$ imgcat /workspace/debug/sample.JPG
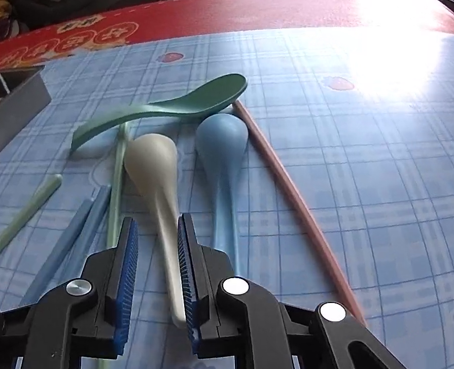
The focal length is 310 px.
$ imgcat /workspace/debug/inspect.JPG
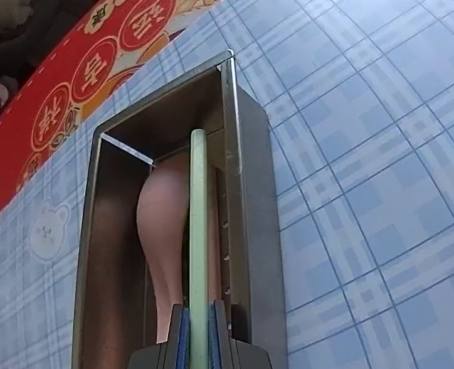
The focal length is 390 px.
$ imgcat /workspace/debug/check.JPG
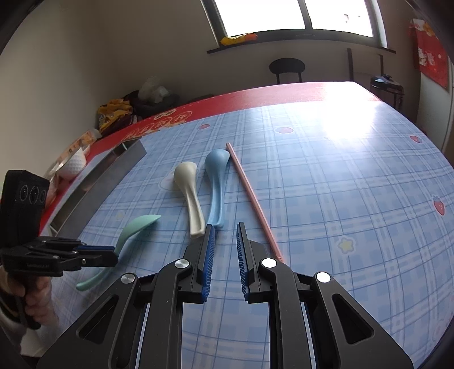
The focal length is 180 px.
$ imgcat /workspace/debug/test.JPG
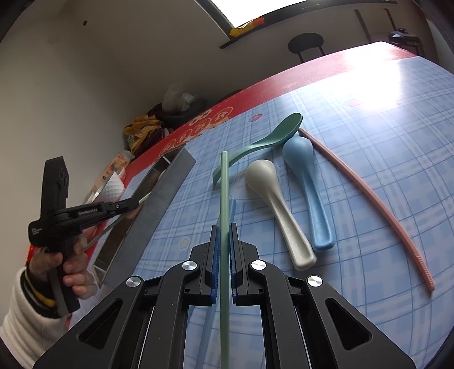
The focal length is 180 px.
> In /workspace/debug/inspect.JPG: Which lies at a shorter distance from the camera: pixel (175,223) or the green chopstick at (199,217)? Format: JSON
{"result": "green chopstick at (199,217)"}
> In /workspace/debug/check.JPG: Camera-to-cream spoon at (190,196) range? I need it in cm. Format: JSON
{"result_cm": 20.5}
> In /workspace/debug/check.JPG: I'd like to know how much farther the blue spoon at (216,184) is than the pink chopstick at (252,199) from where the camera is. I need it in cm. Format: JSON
{"result_cm": 2.9}
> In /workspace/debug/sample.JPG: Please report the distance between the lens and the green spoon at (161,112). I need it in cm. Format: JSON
{"result_cm": 22.4}
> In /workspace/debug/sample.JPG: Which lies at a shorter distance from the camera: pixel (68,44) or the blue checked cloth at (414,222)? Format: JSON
{"result": "blue checked cloth at (414,222)"}
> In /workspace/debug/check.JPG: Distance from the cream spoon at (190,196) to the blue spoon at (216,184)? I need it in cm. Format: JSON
{"result_cm": 3.3}
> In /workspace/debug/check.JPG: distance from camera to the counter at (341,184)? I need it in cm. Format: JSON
{"result_cm": 16.0}
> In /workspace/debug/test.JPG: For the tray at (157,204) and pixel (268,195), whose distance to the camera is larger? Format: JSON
{"result": "tray at (157,204)"}
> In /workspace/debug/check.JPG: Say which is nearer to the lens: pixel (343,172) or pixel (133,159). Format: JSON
{"result": "pixel (343,172)"}
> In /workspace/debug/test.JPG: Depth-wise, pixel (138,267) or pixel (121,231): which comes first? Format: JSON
{"result": "pixel (138,267)"}
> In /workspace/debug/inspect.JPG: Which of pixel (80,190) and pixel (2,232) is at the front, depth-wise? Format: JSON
{"result": "pixel (80,190)"}
